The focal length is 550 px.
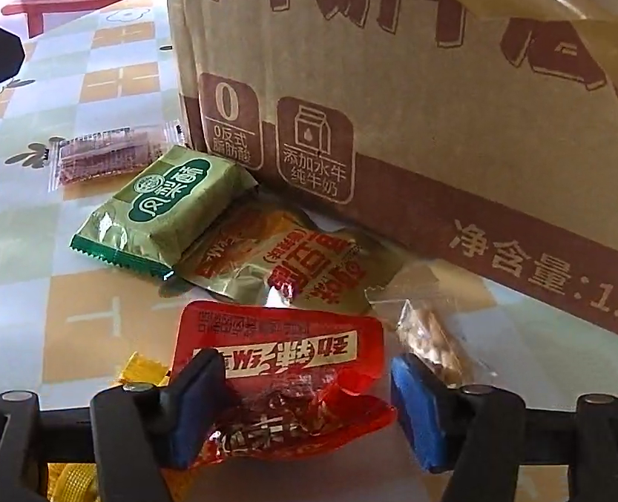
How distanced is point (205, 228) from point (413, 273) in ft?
0.281

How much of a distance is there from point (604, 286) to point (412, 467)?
88mm

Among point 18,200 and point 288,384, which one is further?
point 18,200

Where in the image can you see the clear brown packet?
(107, 155)

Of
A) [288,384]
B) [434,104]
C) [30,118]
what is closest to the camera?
[288,384]

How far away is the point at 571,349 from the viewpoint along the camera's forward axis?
0.572 feet

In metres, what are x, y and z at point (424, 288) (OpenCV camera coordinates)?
(0.043, 0.014, 0.201)

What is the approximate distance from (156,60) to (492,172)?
29.1cm

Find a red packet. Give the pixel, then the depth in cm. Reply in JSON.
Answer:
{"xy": [288, 377], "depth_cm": 12.7}

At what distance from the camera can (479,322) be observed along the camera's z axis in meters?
0.187

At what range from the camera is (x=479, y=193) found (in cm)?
18.0

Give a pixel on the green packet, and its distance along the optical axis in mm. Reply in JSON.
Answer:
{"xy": [170, 215], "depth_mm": 212}

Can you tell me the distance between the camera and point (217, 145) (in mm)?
248

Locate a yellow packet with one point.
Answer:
(144,370)

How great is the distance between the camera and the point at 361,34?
17.1 cm

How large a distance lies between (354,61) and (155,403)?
0.132 meters

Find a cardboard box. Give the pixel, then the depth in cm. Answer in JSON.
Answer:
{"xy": [459, 155], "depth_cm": 17.7}

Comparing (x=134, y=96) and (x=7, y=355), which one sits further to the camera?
(x=134, y=96)

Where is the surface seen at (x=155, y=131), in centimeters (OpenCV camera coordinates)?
(-8.4, -6.5, 29.0)

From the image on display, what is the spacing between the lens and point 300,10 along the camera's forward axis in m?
0.180

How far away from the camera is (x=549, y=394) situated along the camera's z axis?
16.3 cm

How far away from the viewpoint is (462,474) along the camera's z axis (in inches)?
2.68
